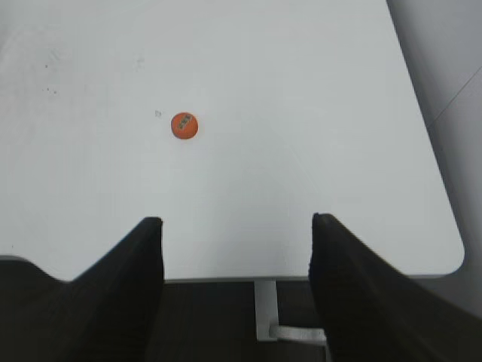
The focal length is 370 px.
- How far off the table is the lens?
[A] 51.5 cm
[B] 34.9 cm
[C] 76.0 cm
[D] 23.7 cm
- [B] 34.9 cm
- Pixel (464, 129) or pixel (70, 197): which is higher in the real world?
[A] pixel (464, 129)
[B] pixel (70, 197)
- [A] pixel (464, 129)
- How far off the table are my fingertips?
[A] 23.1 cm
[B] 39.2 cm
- [A] 23.1 cm
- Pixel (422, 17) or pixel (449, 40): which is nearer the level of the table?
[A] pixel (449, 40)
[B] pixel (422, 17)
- [B] pixel (422, 17)
